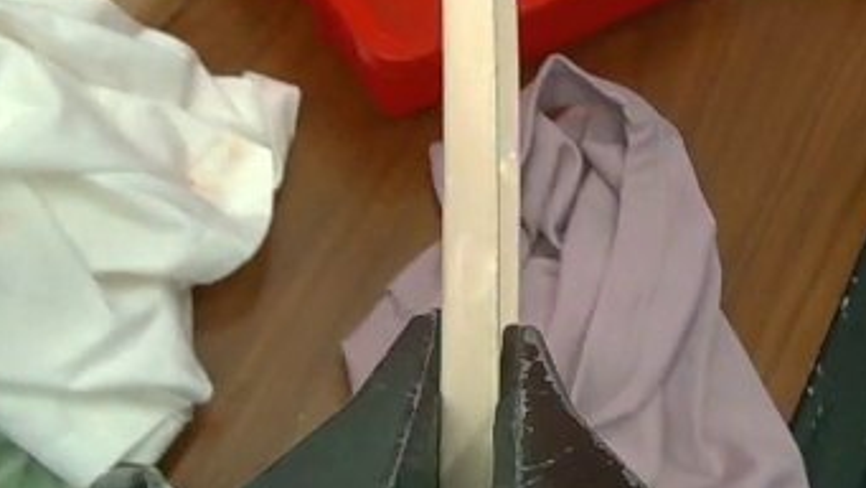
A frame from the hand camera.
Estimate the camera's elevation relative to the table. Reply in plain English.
The camera is 17.6 inches above the table.

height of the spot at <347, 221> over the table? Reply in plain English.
Measured up from the table, the spot at <347, 221> is at 0.0 inches.

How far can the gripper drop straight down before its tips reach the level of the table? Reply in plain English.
The fingertips are 12.2 inches off the table.

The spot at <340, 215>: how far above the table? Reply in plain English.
Relative to the table, the height of the spot at <340, 215> is 0.0 inches.

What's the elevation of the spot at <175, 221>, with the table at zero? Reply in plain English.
Relative to the table, the height of the spot at <175, 221> is 2.1 inches.

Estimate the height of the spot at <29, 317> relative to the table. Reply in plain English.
Measured up from the table, the spot at <29, 317> is at 2.3 inches.

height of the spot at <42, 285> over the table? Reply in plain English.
The spot at <42, 285> is 2.3 inches above the table.

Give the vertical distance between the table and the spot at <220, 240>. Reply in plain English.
The spot at <220, 240> is 1.8 inches above the table.

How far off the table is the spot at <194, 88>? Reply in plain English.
Measured up from the table, the spot at <194, 88> is at 0.8 inches.

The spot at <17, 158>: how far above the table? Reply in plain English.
The spot at <17, 158> is 3.1 inches above the table.

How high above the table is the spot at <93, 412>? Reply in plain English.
Measured up from the table, the spot at <93, 412> is at 1.5 inches.

